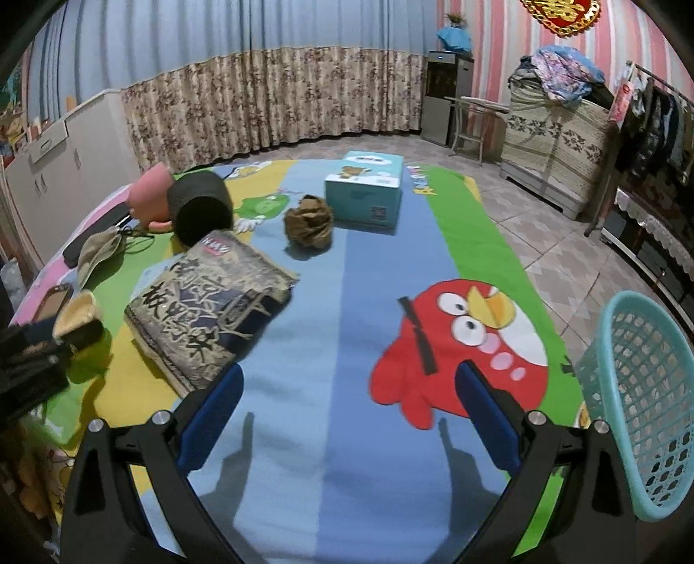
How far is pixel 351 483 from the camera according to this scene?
0.103m

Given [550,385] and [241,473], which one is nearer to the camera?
[241,473]

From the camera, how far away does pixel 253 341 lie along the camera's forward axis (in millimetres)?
166

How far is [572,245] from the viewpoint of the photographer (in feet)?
3.702

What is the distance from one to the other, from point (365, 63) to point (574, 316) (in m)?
2.621

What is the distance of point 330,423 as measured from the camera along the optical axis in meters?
0.127

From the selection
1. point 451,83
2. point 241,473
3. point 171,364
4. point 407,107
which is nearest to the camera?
point 241,473

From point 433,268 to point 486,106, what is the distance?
94.58 inches

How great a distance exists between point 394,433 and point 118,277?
301mm

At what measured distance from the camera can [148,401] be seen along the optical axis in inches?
4.98

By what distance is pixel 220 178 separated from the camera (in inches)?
9.42

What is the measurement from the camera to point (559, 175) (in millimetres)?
1299

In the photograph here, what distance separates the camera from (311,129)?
7.238 ft

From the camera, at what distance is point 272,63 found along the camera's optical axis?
159.0cm

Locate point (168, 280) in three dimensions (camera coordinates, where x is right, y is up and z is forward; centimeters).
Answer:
(-13.5, 0.3, 16.8)

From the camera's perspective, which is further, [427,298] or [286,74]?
[286,74]

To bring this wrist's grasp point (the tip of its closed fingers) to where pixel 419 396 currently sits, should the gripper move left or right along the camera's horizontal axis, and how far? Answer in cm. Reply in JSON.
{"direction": "right", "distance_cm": 4.0}

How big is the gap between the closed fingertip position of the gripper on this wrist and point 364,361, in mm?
31

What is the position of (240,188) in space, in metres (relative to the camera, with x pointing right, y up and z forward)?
(-0.152, 0.136, 0.339)

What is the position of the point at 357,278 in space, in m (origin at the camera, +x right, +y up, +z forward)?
(0.007, 0.005, 0.209)

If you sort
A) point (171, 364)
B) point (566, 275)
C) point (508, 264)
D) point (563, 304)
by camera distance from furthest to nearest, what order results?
1. point (566, 275)
2. point (563, 304)
3. point (508, 264)
4. point (171, 364)

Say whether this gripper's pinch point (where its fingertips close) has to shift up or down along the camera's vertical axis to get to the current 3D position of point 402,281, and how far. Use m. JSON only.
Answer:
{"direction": "up", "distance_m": 0.039}

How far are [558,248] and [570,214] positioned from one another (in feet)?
1.955

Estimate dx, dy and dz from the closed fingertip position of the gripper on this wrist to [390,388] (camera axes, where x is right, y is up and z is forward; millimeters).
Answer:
(23, -23, 14)

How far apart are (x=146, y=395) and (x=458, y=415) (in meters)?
0.197

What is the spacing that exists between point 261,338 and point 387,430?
0.098 m

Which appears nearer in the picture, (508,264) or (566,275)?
(508,264)
